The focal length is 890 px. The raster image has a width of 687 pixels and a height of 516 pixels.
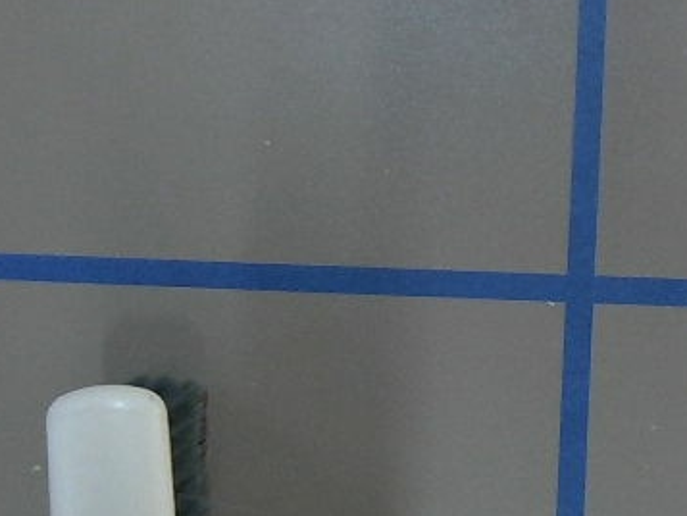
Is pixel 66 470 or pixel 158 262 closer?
pixel 66 470

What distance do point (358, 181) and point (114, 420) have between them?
12.1 cm

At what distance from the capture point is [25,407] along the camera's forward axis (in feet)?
1.10

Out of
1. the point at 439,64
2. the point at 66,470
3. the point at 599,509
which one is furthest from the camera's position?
the point at 439,64

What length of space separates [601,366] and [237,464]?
0.14 meters

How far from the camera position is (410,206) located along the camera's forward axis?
0.32m

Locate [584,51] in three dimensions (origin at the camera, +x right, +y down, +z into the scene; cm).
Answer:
(8.6, -7.4, 32.2)

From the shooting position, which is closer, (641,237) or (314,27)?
(641,237)

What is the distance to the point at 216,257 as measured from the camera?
1.087ft

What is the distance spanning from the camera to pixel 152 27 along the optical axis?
1.125 feet

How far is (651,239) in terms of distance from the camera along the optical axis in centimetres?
31.2

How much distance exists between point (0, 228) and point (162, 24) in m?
0.10

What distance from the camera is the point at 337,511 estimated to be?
12.46 inches

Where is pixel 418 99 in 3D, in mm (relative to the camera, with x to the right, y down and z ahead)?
(27, -57, 328)

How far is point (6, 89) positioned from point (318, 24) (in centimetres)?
11.9

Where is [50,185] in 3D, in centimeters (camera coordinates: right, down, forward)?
(-10.8, -2.6, 34.2)

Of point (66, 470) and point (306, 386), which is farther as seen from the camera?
point (306, 386)

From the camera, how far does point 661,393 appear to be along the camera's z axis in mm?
306

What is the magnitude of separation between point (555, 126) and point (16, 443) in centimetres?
22.9

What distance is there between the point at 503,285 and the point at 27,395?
18.0 centimetres

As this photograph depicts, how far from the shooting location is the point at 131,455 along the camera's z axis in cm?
27.3

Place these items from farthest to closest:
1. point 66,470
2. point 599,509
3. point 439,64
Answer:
point 439,64 → point 599,509 → point 66,470

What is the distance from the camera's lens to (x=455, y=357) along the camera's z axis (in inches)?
12.47
